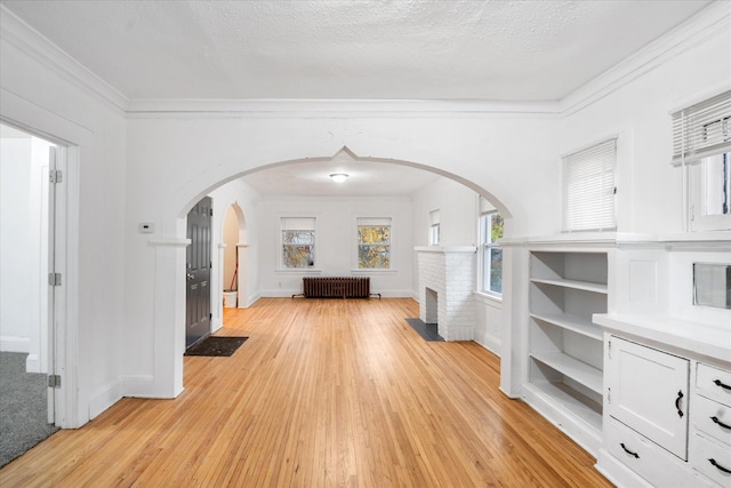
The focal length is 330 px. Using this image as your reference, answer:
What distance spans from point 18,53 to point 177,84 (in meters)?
0.94

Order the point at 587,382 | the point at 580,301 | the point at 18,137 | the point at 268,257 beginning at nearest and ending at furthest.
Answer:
the point at 587,382 → the point at 580,301 → the point at 18,137 → the point at 268,257

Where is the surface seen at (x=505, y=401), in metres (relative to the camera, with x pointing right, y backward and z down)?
(1.30, -3.06, 1.46)

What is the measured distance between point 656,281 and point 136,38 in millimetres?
3746

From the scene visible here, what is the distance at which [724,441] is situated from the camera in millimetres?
1480

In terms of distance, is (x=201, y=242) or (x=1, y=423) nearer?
(x=1, y=423)

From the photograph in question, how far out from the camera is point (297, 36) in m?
2.14

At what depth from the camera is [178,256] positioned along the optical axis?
10.4ft

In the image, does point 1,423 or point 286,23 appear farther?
point 1,423

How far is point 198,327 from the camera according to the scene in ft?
16.1

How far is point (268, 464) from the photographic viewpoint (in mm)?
2170

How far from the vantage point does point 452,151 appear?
3.17 metres

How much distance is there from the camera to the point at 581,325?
2.66m

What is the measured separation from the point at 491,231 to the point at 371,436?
343cm

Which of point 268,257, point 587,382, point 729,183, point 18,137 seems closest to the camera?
point 729,183

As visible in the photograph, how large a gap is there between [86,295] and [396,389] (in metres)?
2.87

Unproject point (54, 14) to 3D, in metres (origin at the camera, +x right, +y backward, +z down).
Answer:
(-1.84, -1.95, -1.36)

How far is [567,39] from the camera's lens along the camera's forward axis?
219cm

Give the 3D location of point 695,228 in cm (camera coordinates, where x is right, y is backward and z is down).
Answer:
(200, -200, -10)

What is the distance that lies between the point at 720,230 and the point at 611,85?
54.3 inches

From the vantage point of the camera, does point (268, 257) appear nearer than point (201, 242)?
No

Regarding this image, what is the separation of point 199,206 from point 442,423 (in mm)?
4284

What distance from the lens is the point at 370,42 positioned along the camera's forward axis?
2.21 m
